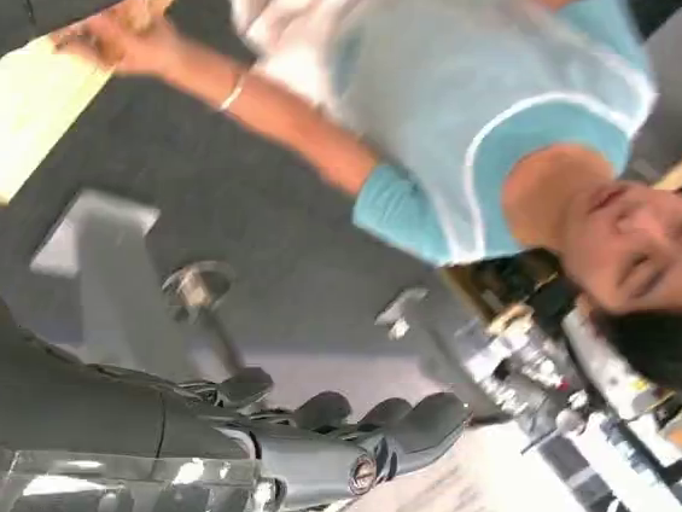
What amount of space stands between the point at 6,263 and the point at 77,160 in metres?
0.431

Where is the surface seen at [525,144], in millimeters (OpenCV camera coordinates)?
(238, -144, 681)

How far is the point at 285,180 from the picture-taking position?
203.3 centimetres

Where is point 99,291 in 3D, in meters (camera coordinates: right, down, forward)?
(-0.672, 0.099, 1.432)

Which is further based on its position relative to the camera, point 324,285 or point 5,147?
point 324,285

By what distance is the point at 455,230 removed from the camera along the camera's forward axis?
74.2 cm

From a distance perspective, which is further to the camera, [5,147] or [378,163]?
[378,163]

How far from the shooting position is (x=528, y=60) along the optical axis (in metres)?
0.672

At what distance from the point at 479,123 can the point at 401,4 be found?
0.723ft

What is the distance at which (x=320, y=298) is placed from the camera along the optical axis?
2.941m

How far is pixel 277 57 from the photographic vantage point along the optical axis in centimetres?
85.9

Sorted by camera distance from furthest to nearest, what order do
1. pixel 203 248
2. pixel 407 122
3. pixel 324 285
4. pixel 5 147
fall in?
pixel 324 285 → pixel 203 248 → pixel 407 122 → pixel 5 147

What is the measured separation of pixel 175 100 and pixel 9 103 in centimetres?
105.5

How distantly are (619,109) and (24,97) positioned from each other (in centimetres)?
69.1

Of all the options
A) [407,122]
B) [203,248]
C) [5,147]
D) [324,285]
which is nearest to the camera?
[5,147]

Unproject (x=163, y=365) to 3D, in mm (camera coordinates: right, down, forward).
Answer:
(-472, 291, 1369)

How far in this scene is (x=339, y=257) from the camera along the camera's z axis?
8.924 ft

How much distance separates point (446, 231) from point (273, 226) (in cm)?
152.7

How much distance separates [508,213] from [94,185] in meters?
1.300

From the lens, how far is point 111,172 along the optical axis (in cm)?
156.1

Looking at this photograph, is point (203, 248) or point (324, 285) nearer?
point (203, 248)

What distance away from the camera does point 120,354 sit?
1.343 meters

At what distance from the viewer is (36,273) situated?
5.507ft
